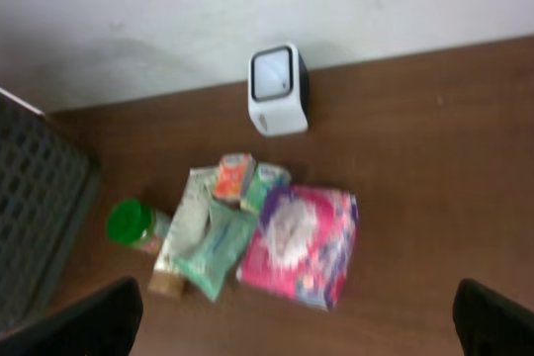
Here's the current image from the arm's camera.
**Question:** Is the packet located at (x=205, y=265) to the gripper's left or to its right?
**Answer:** Easy: left.

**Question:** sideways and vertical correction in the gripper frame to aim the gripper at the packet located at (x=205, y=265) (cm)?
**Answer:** Go 12.5cm to the left and 21.9cm down.

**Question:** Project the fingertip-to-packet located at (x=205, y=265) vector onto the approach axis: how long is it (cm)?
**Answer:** Approximately 27.4cm.

